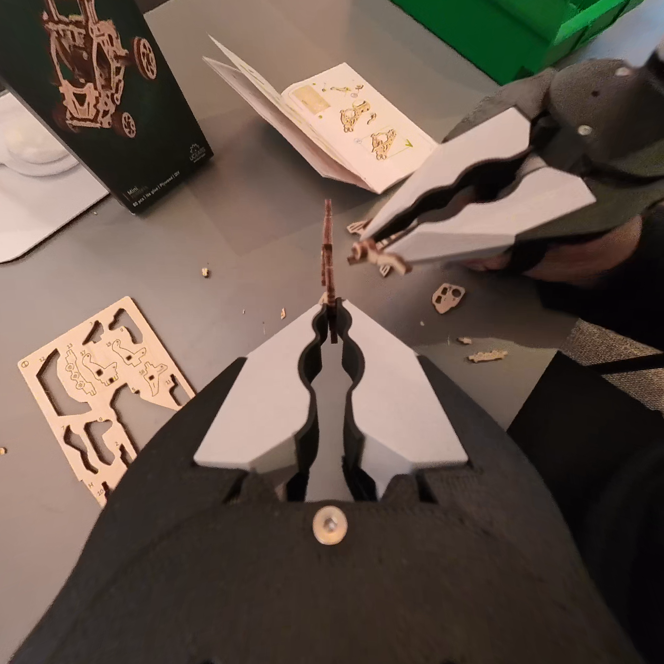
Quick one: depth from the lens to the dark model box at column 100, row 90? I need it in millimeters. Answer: approx. 187 mm
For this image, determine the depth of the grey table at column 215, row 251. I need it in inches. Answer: approx. 9.7 in
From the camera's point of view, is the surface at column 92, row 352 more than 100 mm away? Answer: yes
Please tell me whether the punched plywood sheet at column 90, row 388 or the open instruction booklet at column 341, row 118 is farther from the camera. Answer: the open instruction booklet
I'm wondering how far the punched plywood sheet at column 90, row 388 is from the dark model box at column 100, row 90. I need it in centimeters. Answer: approx. 20.7 cm
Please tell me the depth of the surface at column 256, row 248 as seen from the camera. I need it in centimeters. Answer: approx. 24.9 cm
